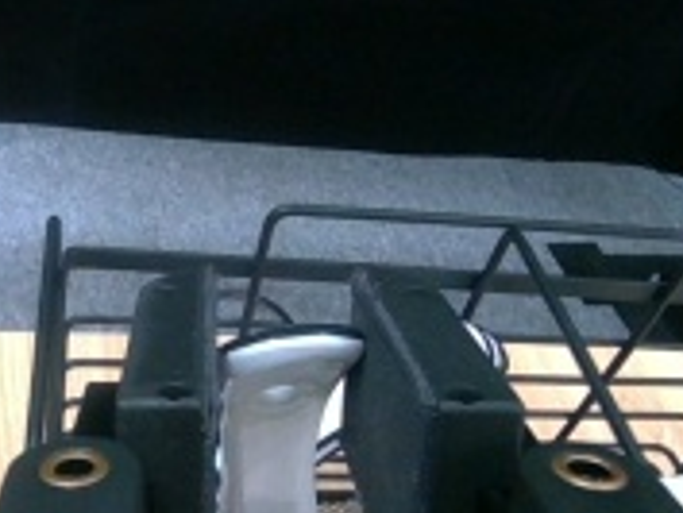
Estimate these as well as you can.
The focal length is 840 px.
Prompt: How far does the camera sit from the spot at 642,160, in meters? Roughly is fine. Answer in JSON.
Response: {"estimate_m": 1.4}

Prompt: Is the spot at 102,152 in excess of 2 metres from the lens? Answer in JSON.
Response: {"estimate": false}

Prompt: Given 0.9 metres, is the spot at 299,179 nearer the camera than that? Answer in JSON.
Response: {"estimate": false}

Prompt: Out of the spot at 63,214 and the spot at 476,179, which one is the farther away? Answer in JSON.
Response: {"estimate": "spot at 476,179"}

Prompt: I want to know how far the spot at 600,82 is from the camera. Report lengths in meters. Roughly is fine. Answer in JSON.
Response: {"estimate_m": 1.3}

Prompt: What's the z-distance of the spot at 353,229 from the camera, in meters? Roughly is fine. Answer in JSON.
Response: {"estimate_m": 1.3}

